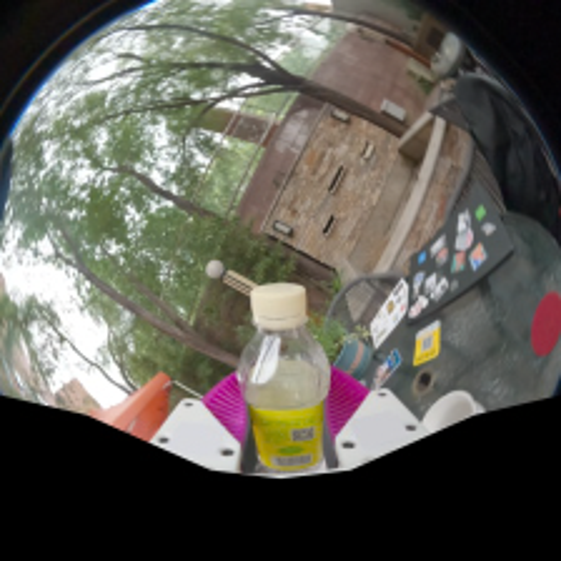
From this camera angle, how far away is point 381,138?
2.740 metres

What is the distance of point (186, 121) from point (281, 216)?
8.541ft

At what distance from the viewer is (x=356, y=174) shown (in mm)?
3006

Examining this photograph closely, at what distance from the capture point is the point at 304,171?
315.1cm

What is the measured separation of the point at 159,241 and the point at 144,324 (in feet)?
4.604

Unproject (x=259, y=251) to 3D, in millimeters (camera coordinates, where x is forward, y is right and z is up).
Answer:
(3028, -316, 385)

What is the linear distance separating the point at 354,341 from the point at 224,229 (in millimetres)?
2798

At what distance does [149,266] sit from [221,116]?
9.748ft

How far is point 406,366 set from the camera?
1.400 feet

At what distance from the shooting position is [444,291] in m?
0.393

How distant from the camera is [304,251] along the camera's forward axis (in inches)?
136.28

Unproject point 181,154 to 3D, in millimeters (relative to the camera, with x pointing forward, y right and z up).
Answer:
(3115, -1783, 2226)

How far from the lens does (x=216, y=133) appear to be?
123.42 inches

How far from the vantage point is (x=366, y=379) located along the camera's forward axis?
0.574m

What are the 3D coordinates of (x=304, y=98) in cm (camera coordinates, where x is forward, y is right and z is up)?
(281.7, 39.2, 315.9)

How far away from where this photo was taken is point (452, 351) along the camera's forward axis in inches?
11.94

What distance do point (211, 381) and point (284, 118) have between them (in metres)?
4.664

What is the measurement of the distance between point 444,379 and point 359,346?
34.1cm
